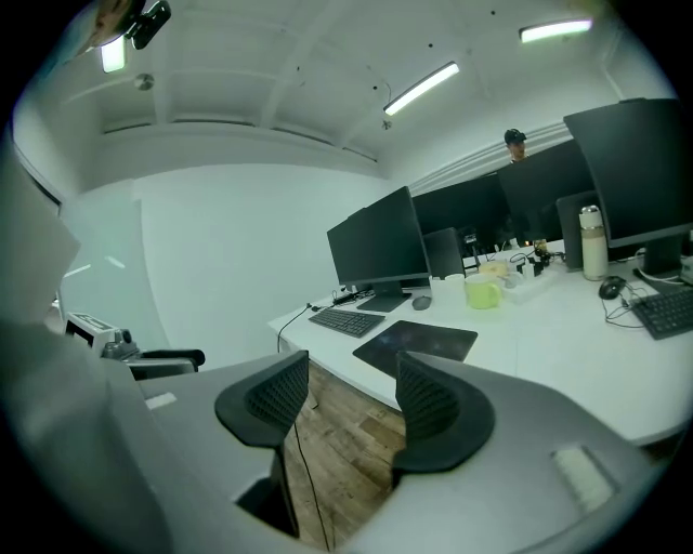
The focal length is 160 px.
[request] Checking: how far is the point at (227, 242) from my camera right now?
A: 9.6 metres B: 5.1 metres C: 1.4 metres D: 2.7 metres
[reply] C
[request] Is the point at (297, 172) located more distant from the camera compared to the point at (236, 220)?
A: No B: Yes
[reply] B
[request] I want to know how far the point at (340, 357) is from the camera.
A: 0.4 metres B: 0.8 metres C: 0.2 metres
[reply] A
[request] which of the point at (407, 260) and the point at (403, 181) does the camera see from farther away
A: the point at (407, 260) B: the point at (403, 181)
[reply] B
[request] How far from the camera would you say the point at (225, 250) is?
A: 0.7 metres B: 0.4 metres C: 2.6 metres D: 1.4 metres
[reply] D
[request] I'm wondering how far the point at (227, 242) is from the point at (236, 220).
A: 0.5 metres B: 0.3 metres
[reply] B
